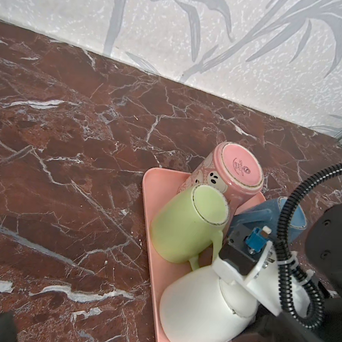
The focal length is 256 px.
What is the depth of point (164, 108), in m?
0.565
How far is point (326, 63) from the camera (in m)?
0.663
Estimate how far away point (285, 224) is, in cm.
22.3
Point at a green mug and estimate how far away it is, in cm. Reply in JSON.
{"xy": [190, 228], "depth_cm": 32.3}
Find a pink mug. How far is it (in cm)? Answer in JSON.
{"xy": [229, 173], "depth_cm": 34.9}
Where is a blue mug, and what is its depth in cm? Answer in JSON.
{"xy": [265, 213], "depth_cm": 38.5}
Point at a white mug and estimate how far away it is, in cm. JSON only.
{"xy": [202, 311], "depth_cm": 27.6}
